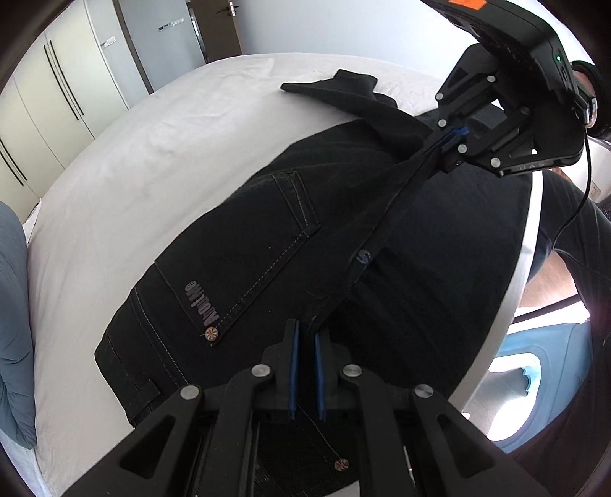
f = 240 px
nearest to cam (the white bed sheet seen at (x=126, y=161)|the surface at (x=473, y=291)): surface at (x=473, y=291)
